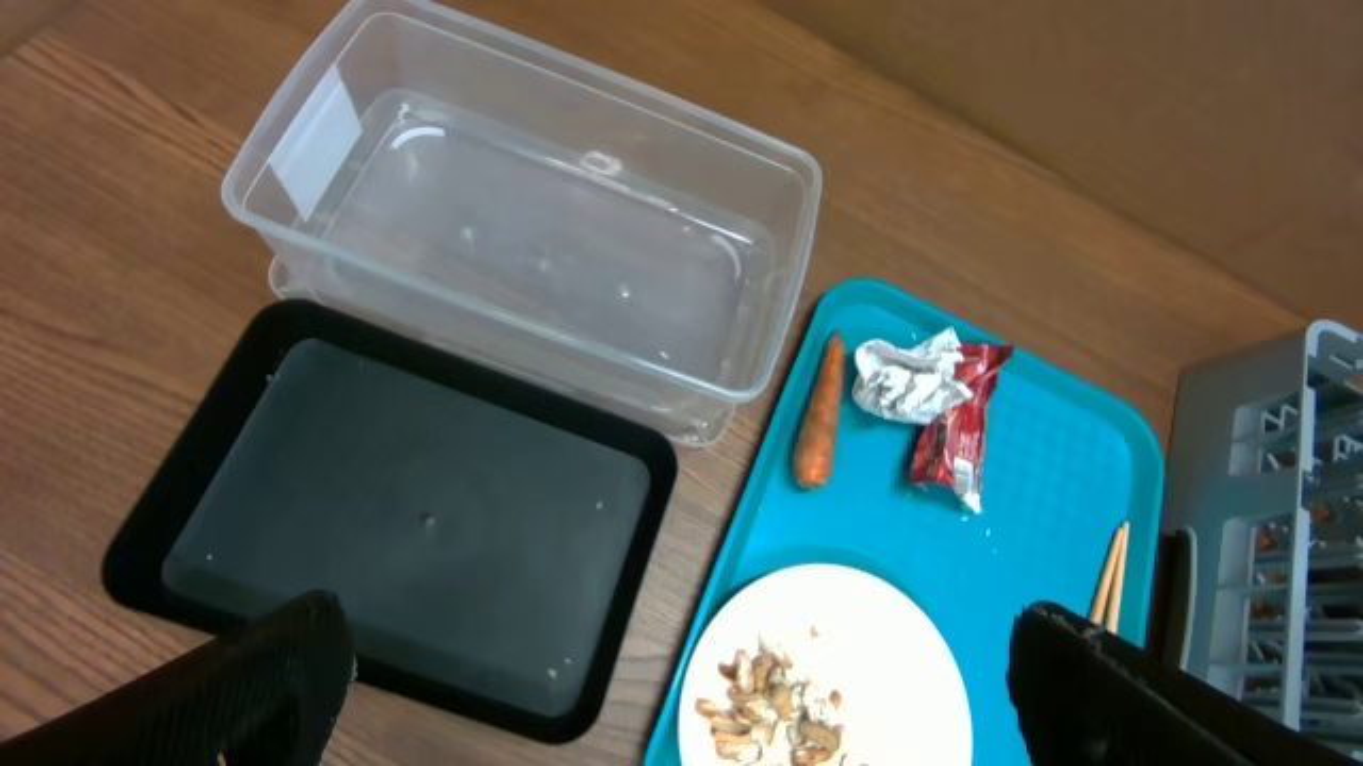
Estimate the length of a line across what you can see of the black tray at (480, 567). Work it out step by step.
True span: about 27.5 cm
Edges: (178, 441), (637, 591)
Apparent span = sqrt((637 - 178)^2 + (591 - 441)^2) = 483 px
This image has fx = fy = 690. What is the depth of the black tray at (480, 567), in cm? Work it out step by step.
Distance = focal length * true span / apparent span = 690 * 27.5 / 483 = 39.3 cm
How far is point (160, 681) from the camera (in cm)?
6.6
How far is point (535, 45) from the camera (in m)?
0.438
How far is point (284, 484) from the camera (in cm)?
41.2
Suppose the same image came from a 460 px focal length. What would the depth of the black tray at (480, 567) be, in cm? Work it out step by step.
Distance = focal length * true span / apparent span = 460 * 27.5 / 483 = 26.2 cm
